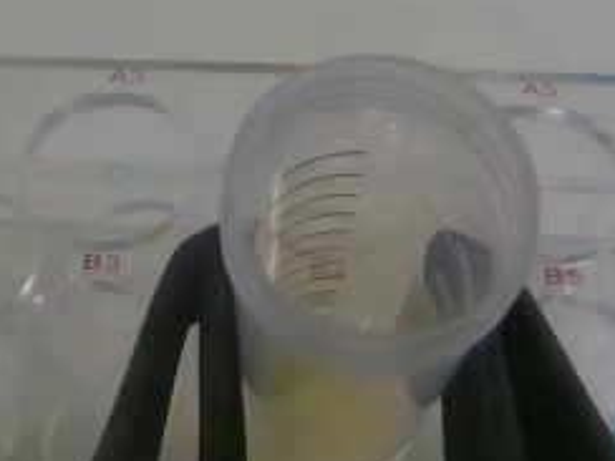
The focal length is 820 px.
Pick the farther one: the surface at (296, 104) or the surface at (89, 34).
The surface at (89, 34)
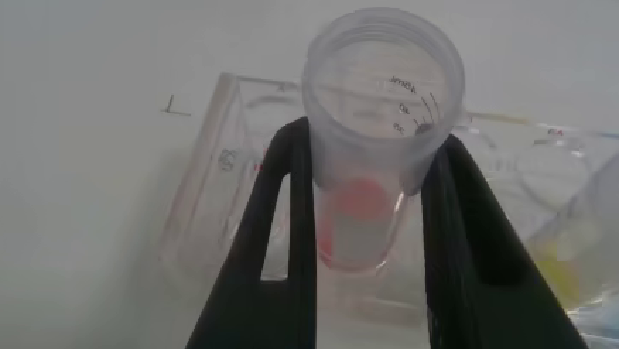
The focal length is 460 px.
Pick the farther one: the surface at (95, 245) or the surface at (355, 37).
The surface at (95, 245)
